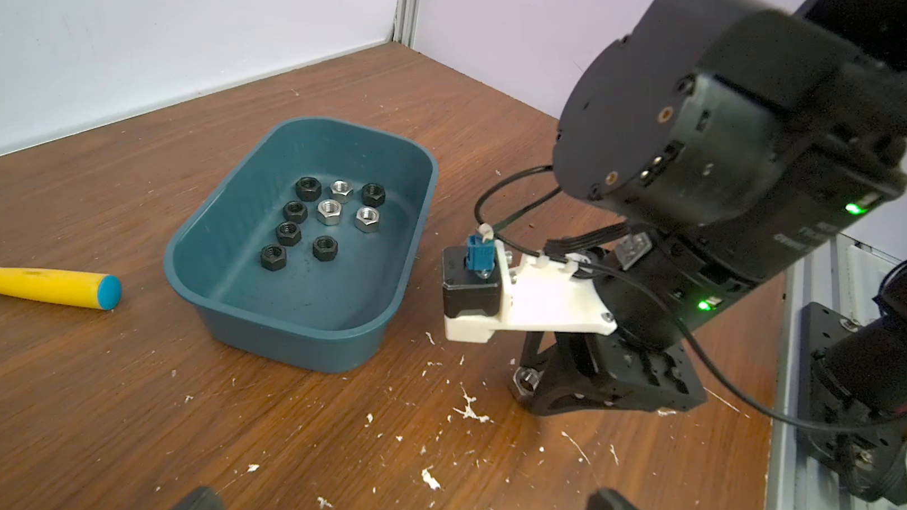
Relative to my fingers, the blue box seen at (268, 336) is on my left.
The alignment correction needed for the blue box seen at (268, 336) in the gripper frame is 85 millimeters left and 51 millimeters down.
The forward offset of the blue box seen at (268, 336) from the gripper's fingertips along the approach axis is 140 millimeters.
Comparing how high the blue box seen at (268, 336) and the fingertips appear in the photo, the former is higher.
